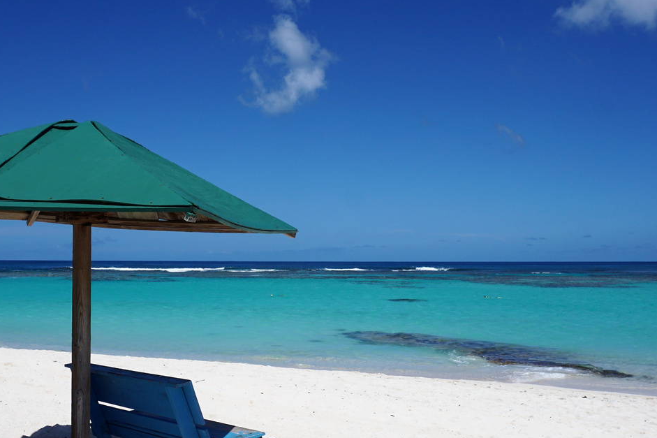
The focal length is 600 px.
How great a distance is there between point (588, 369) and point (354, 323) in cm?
758

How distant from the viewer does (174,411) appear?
3365 mm

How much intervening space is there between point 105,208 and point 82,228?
1.28 m

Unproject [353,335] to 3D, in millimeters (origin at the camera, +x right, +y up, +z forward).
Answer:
(604, -2884, 14535)

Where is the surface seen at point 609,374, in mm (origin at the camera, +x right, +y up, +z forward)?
(4811, -2675, 10231)

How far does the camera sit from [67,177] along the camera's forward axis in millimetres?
2986

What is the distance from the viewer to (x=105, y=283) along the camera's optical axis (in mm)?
40650

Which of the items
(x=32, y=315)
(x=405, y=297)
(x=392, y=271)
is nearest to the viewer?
(x=32, y=315)

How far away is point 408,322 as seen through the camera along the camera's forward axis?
56.9ft

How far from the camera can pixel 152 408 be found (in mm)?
3579

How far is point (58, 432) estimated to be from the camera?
5.37m

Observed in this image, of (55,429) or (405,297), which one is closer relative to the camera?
(55,429)

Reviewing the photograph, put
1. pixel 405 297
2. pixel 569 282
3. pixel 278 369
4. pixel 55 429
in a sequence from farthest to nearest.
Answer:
pixel 569 282 > pixel 405 297 > pixel 278 369 > pixel 55 429

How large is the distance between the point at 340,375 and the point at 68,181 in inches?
252

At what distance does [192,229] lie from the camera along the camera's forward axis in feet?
14.1

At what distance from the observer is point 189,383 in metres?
3.41

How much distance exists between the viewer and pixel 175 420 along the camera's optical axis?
344 centimetres

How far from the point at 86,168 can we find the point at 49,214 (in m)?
0.75

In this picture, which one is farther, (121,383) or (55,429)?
(55,429)

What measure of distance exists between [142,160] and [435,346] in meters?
10.7

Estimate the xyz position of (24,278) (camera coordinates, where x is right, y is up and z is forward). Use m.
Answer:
(-24.22, -4.77, 46.64)

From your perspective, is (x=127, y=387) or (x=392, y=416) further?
(x=392, y=416)

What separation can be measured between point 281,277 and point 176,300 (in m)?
26.2
